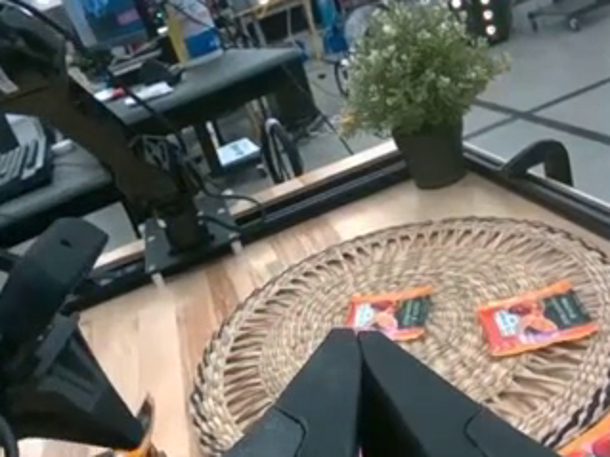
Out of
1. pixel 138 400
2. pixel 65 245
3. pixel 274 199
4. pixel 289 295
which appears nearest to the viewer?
pixel 65 245

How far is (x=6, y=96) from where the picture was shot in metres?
0.521

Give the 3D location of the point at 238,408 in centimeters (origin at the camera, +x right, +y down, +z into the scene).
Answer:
(-5.4, 14.6, 50.2)

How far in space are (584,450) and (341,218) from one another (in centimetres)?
46.4

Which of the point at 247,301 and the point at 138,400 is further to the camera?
the point at 247,301

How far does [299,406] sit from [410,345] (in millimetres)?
446

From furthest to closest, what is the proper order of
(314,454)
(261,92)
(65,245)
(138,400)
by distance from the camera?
(261,92)
(138,400)
(65,245)
(314,454)

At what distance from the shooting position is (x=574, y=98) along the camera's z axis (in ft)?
12.156

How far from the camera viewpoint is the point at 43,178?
3.973 ft

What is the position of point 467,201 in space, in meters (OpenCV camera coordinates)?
(0.186, -0.030, 0.716)

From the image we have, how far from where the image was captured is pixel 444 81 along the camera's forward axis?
67.9 cm

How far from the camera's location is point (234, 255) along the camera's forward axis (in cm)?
78.5

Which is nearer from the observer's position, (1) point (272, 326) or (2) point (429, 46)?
(1) point (272, 326)

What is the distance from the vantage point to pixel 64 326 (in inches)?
13.24

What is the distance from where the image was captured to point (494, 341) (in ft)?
1.551

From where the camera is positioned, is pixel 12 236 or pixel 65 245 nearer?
pixel 65 245

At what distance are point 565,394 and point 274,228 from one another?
0.472 meters

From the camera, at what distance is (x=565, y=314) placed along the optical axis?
47.4 centimetres

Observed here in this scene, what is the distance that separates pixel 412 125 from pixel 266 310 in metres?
0.268

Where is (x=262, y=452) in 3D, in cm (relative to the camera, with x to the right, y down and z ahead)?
(-0.4, 2.3, 6.3)

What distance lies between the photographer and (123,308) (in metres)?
0.745

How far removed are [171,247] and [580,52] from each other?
165.30 inches

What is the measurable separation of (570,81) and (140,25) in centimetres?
331.5
